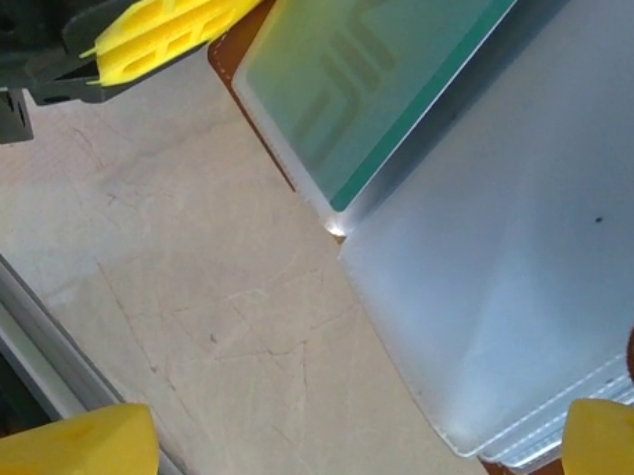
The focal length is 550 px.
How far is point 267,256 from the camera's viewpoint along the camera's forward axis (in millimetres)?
166

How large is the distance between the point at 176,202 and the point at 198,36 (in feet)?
0.22

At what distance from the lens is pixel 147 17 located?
10.8 cm

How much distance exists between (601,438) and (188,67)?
15.7 cm

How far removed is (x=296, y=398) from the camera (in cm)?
16.4

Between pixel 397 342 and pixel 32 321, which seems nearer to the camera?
pixel 397 342

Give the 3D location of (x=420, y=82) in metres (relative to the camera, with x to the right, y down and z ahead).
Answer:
(0.022, -0.033, 0.112)

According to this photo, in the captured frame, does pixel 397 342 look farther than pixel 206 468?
No

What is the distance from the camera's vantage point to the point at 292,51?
0.446 feet

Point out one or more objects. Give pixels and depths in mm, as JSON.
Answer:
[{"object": "teal-green credit card", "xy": [397, 29], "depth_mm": 115}]

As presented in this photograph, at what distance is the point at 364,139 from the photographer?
12.2 cm

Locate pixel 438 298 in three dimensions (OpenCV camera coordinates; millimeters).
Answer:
(27, 13, 118)

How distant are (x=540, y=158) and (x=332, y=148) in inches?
1.84

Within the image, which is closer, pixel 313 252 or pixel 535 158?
pixel 535 158

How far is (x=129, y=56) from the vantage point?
124mm

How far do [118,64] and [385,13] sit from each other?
0.06 m

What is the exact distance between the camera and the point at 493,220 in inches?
4.38

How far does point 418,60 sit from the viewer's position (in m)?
0.11
